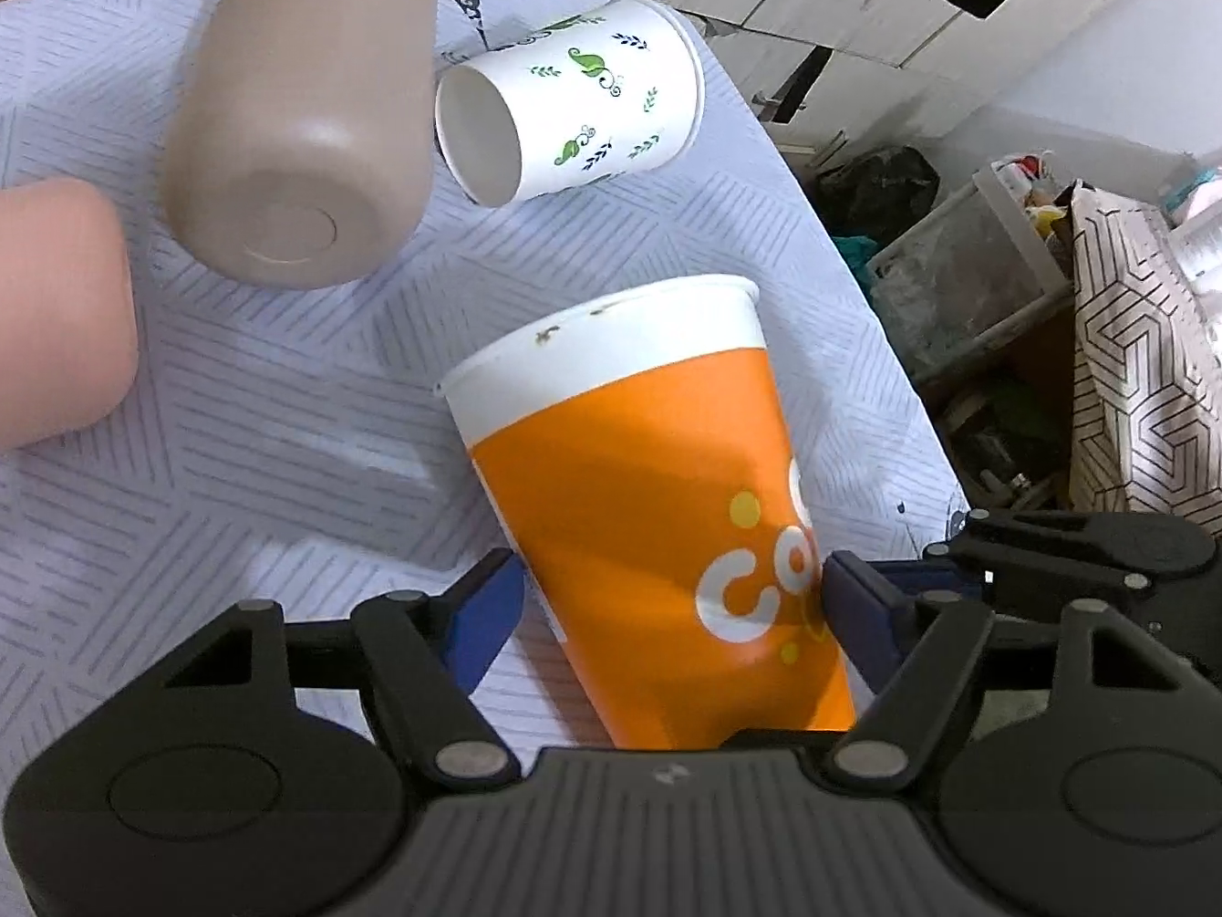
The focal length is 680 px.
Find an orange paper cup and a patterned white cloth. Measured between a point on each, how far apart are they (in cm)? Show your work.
Orange paper cup: at (625, 435), depth: about 13.8 cm
Patterned white cloth: at (281, 452), depth: about 16.1 cm
Difference across the image: about 9.4 cm
Depth difference = 16.1 - 13.8 = 2.3 cm
Straight-line distance = sqrt(difference across the image^2 + depth difference^2) = sqrt(9.4^2 + 2.3^2) = 9.7 cm
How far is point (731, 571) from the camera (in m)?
0.14
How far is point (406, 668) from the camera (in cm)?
7.6
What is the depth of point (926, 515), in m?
0.30
